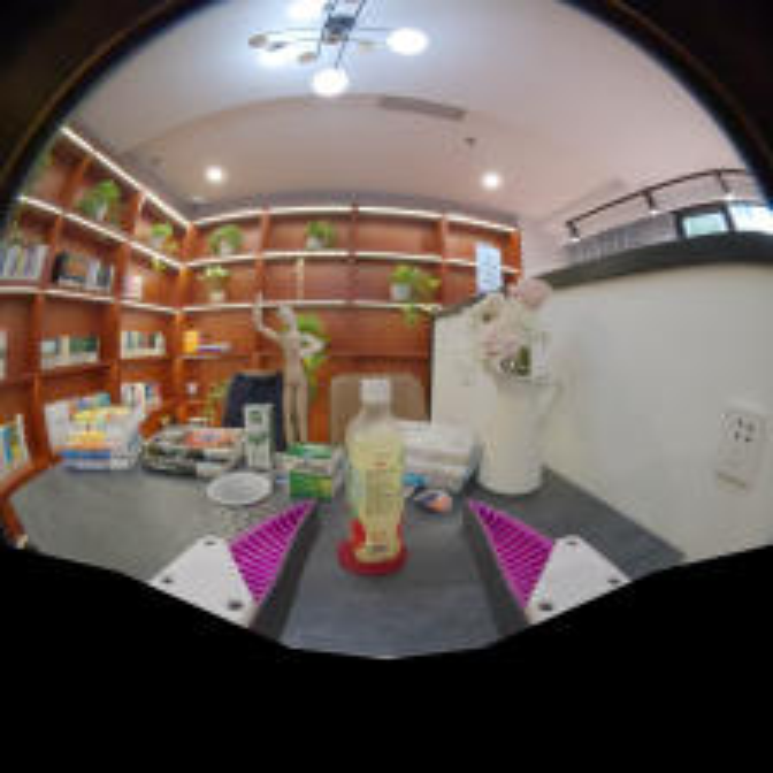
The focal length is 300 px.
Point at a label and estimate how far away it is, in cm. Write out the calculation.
Pixel: (377, 474)
Endpoints: (346, 503), (402, 503)
Size in pixels = 402 - 346 = 56 px
Physical size ≈ 5.6 cm
Depth = focal length × physical size / size in pixels = 300 × 5.6 / 56 = 30.0 cm
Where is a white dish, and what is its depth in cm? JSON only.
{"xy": [239, 491], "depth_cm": 33.0}
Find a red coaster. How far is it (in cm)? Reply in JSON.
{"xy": [374, 567], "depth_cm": 29.7}
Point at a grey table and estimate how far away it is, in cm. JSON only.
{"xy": [381, 605], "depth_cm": 24.4}
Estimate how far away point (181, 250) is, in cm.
214.5
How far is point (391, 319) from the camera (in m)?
2.56
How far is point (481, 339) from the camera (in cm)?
45.7
